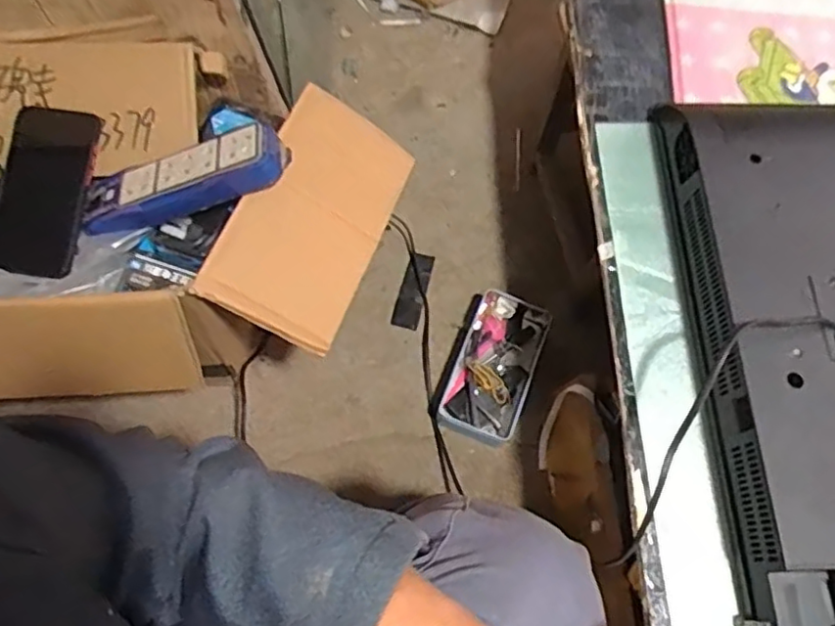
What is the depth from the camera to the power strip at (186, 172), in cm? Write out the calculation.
Edge pixels: (83, 222), (286, 147)
Physical size parallel to the image plane ≈ 20.1 cm
Size in the image = sqrt((286 - 83)^2 + (222 - 147)^2) = 216 px
Focal length ≈ 640 px
Depth = focal length * physical size / size in the image = 640 * 20.1 / 216 = 59.6 cm
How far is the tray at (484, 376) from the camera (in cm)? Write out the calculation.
Edge pixels: (519, 298), (466, 435)
Physical size parallel to the image plane ≈ 19.5 cm
Size in the image = sqrt((519 - 466)^2 + (435 - 298)^2) = 147 px
Depth = focal length * physical size / size in the image = 640 * 19.5 / 147 = 84.9 cm
